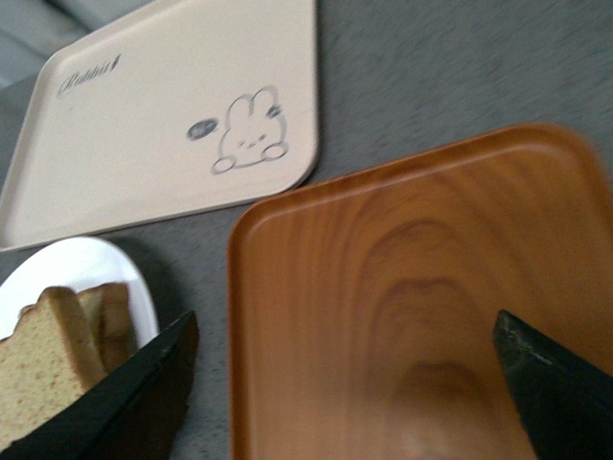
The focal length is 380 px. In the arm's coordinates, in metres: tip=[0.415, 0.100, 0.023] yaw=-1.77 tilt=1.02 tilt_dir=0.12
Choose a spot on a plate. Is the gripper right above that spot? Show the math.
Plate: pixel (81, 263)
Going straight down, the gripper lands at: (422, 362)
Offset right in the picture: about -0.250 m
Offset up in the picture: about 0.079 m
Picture right, in the arm's axes = (cos(yaw), sin(yaw)) = (cos(-1.77), sin(-1.77)) = (-0.198, -0.980)
Picture up, in the arm's axes = (-sin(yaw), cos(yaw)) = (0.980, -0.198)
Move = offset right * picture right + offset up * picture up = -0.250 * (-0.198, -0.980) + 0.079 * (0.980, -0.198) = (0.127, 0.229) m
New position = tip + move = (0.415, 0.100) + (0.127, 0.229) = (0.542, 0.329) m
Length of the move = sqrt(0.127^2 + 0.229^2) = 0.262 m
Lined up (within 0.02 m)? 0.262 >= 0.02, so no
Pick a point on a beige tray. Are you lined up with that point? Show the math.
Beige tray: pixel (179, 110)
Going straight down, the gripper lands at: (422, 362)
Offset right in the picture: about -0.193 m
Offset up in the picture: about 0.226 m
Picture right, in the arm's axes = (cos(yaw), sin(yaw)) = (cos(-1.77), sin(-1.77)) = (-0.198, -0.980)
Picture up, in the arm's axes = (-sin(yaw), cos(yaw)) = (0.980, -0.198)
Move = offset right * picture right + offset up * picture up = -0.193 * (-0.198, -0.980) + 0.226 * (0.980, -0.198) = (0.260, 0.144) m
New position = tip + move = (0.415, 0.100) + (0.260, 0.144) = (0.675, 0.244) m
Length of the move = sqrt(0.260^2 + 0.144^2) = 0.297 m
Lined up (within 0.02 m)? 0.297 >= 0.02, so no
